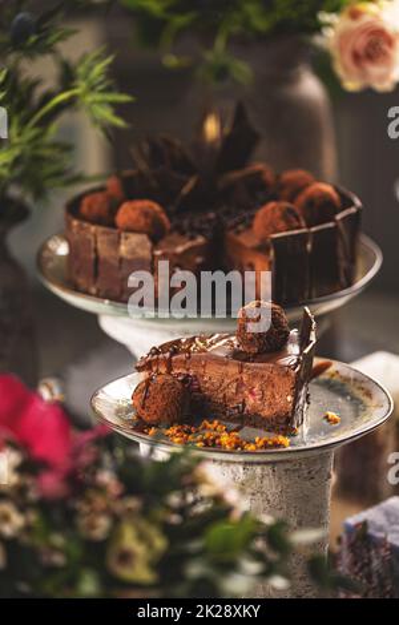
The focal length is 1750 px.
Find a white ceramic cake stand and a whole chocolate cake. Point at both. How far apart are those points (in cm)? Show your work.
White ceramic cake stand: at (178, 329), depth ≈ 113.9 cm
Whole chocolate cake: at (213, 220), depth ≈ 122.6 cm
Offset in the image plane ≈ 7.9 cm
Depth offset = 122.6 - 113.9 = 8.7 cm
Distance = √(offset in the image plane² + depth offset²) = √(7.9² + 8.7²) = 11.8 cm
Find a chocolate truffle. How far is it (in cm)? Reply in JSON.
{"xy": [161, 399], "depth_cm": 92.7}
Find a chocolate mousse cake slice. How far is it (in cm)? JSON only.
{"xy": [244, 371], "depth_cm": 94.2}
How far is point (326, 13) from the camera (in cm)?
135.5
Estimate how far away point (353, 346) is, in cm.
154.4
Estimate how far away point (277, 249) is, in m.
1.158
